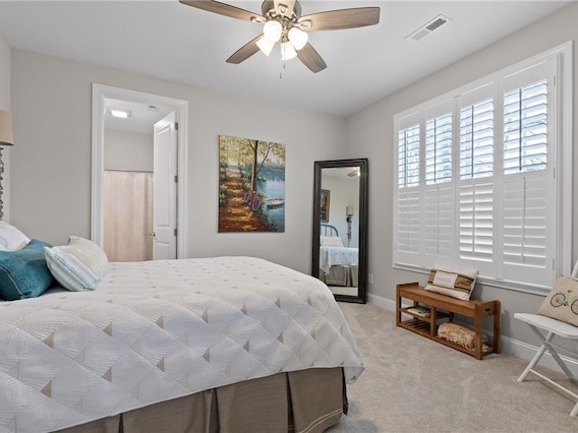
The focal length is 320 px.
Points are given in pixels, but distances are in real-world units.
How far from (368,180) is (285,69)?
6.21ft

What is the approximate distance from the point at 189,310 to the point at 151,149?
5091mm

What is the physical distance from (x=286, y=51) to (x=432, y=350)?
2.78m

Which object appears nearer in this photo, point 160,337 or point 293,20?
point 160,337

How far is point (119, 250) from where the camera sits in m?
5.40

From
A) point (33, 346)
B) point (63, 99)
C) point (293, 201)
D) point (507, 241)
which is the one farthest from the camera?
point (293, 201)

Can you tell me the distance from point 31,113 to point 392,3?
3356 mm

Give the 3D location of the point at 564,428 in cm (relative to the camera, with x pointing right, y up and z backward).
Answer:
(151, -116, -169)

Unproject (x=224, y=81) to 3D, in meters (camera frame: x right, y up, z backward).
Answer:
(-0.75, 1.58, -3.71)

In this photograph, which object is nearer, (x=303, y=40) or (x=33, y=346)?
(x=33, y=346)

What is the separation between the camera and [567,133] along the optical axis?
7.54ft

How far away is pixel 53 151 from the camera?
3153 mm

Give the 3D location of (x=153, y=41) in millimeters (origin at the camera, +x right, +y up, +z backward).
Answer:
(-1219, 1581, -2869)

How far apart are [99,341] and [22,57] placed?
10.6 ft

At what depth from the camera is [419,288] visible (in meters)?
3.38

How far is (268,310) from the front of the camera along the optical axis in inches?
61.5

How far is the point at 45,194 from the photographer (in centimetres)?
312

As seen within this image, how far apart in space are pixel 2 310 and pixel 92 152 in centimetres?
250

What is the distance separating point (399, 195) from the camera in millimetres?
3888

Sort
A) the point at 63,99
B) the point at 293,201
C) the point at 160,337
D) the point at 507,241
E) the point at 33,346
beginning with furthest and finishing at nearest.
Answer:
1. the point at 293,201
2. the point at 63,99
3. the point at 507,241
4. the point at 160,337
5. the point at 33,346

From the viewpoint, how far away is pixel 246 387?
1.51 meters

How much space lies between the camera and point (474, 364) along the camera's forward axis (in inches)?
97.2
